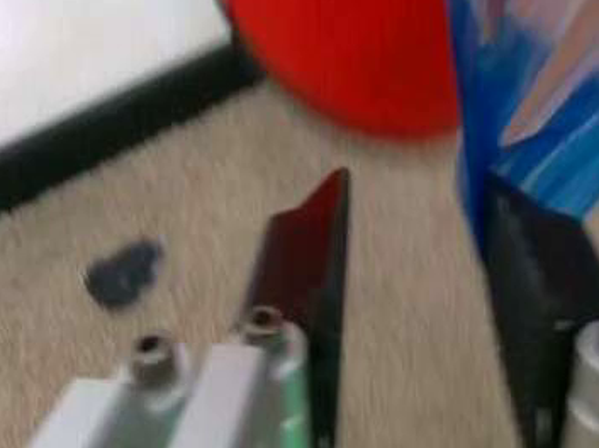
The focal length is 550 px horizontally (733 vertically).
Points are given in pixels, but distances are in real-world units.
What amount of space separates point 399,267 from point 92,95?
0.941ft

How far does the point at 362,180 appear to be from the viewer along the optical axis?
0.496 m

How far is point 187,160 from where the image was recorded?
52.9cm

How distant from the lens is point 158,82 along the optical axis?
0.514m

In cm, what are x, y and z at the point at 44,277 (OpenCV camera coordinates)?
(-20.7, 3.3, 48.6)

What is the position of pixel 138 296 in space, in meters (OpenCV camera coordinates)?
(-0.128, 0.044, 0.470)

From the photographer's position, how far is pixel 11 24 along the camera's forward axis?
1.444ft

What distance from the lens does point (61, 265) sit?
49.0 centimetres

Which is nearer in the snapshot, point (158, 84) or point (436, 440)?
point (436, 440)

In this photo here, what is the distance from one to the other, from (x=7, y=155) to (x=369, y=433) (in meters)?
0.345

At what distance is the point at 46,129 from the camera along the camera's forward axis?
0.498m

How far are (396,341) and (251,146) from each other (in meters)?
0.204

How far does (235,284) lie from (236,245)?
0.029 meters

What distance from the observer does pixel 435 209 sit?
0.468 metres

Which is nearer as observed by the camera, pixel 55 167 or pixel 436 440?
pixel 436 440

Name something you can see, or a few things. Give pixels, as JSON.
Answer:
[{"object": "bag", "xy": [577, 55]}]

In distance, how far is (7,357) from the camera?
1.499ft
